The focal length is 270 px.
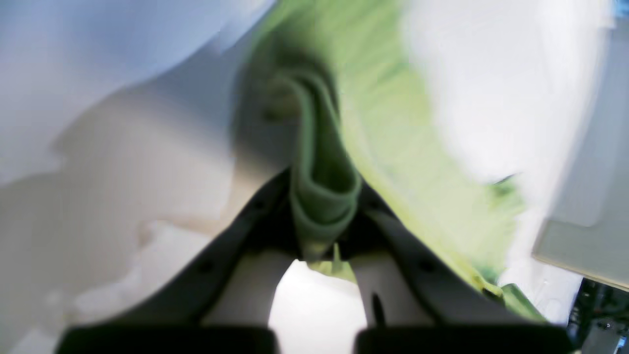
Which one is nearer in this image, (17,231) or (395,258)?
(395,258)

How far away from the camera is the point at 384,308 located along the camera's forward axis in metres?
0.075

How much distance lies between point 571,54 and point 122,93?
0.606 meters

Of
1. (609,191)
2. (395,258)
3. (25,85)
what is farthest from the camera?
(609,191)

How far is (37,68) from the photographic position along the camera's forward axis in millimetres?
123

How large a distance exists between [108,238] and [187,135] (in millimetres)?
74

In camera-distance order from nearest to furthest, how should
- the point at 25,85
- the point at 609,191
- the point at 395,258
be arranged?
the point at 395,258
the point at 25,85
the point at 609,191

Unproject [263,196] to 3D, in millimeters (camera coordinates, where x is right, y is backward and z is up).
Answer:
(-20, -94, -6)

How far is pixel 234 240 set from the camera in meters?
0.073

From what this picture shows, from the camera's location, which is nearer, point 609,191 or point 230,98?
point 230,98

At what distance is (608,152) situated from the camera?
55.8cm

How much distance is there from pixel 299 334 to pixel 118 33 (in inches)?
9.81

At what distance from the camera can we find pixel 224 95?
167mm

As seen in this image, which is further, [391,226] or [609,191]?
[609,191]

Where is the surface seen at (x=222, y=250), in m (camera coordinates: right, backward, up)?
(-0.025, -0.069, -0.018)

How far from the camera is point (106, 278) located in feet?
0.513

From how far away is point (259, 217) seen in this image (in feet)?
0.274

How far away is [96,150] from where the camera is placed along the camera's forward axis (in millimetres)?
142

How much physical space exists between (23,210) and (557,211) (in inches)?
32.30

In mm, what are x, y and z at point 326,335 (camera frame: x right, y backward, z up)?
(6, -253, -148)

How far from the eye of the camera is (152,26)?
14.1cm

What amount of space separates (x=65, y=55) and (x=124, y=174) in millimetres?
63

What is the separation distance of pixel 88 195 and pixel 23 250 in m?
0.040
